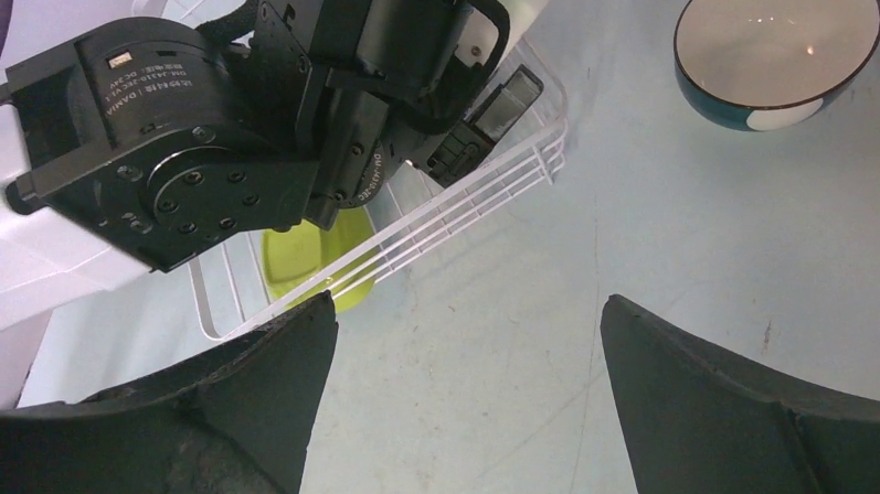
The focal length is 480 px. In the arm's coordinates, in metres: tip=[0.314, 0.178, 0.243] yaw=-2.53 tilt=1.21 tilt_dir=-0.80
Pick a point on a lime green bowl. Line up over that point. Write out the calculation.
Lime green bowl: at (304, 249)
Where the gripper would land: (587, 354)
Offset right in the image: about -0.208 m
Offset up in the image: about 0.083 m
Image right, in the arm's axes = (cos(yaw), sin(yaw)) = (cos(-2.53), sin(-2.53)) = (-0.819, -0.574)
Image up, in the arm's axes = (-sin(yaw), cos(yaw)) = (0.574, -0.819)
Move = offset right * image right + offset up * image up = -0.208 * (-0.819, -0.574) + 0.083 * (0.574, -0.819) = (0.218, 0.051) m
Goal = tip + move = (0.314, 0.178) + (0.218, 0.051) = (0.532, 0.229) m
Distance to move = sqrt(0.218^2 + 0.051^2) = 0.224 m
Lined up before the move (within 0.02 m)? 0.224 >= 0.02, so no
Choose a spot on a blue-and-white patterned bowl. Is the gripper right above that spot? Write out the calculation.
Blue-and-white patterned bowl: at (775, 43)
Where the gripper would land: (587, 354)
Offset right in the image: about 0.152 m
Offset up in the image: about 0.211 m
Image right, in the arm's axes = (cos(yaw), sin(yaw)) = (cos(-2.53), sin(-2.53)) = (-0.819, -0.574)
Image up, in the arm's axes = (-sin(yaw), cos(yaw)) = (0.574, -0.819)
Move = offset right * image right + offset up * image up = 0.152 * (-0.819, -0.574) + 0.211 * (0.574, -0.819) = (-0.003, -0.260) m
Goal = tip + move = (0.314, 0.178) + (-0.003, -0.260) = (0.311, -0.082) m
Distance to move = sqrt((-0.003)^2 + (-0.260)^2) = 0.260 m
Lined up (within 0.02 m)? 0.260 >= 0.02, so no
